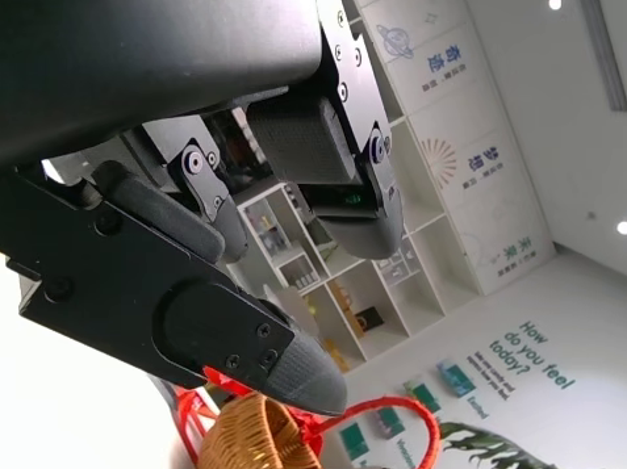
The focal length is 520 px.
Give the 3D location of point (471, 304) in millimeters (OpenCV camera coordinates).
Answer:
(1224, 539, 4059)

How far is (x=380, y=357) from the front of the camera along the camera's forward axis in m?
4.049

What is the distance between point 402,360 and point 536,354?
961 millimetres

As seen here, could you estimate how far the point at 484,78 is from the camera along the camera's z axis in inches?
143.99

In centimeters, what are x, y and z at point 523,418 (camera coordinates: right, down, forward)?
(123.2, 107.8, 307.9)

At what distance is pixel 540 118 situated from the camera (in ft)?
11.191

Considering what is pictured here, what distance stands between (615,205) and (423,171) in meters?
1.271

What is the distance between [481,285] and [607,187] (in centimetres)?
127.7

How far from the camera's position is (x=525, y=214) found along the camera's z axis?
4.002 meters

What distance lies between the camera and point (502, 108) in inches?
147.27

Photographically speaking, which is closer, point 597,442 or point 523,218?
point 597,442

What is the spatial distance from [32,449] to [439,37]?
3.713 metres

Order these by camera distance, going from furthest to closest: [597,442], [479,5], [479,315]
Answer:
1. [479,315]
2. [479,5]
3. [597,442]

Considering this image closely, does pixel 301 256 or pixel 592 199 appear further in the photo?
pixel 301 256

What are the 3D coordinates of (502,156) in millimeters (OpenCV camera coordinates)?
(1412, -580, 3848)

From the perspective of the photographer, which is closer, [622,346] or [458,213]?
[622,346]

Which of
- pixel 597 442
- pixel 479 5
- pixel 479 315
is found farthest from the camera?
pixel 479 315

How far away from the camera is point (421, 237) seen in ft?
13.659

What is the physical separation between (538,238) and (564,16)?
1849mm

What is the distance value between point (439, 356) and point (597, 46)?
2.258 meters

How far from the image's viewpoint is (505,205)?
396.0cm

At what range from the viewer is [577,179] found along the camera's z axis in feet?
11.150

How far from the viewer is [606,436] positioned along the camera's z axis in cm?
276.8
